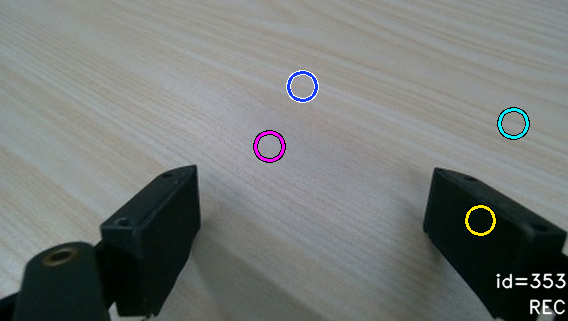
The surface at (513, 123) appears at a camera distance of 4.9 inches.
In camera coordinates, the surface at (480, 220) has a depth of 2.6 inches.
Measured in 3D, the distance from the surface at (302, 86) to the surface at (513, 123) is 3.7 inches.
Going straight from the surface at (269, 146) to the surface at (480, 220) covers 3.0 inches.
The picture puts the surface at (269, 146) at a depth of 4.7 inches.
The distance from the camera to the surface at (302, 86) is 5.3 inches.
